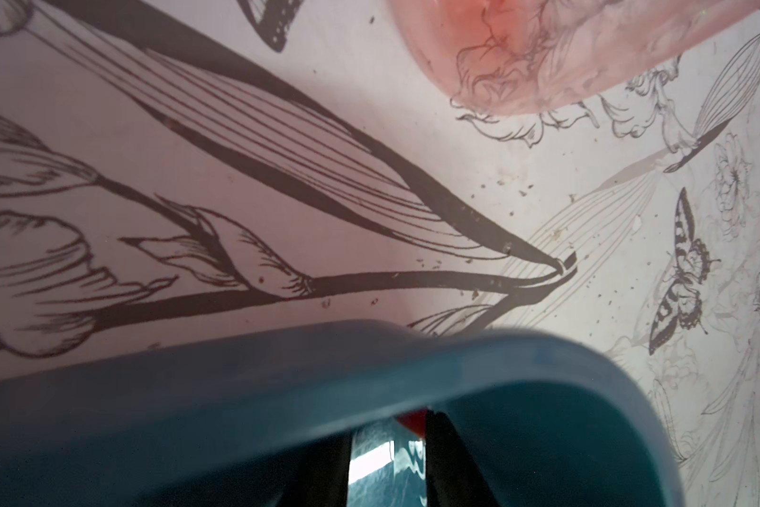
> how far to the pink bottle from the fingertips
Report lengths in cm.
around 13.5 cm
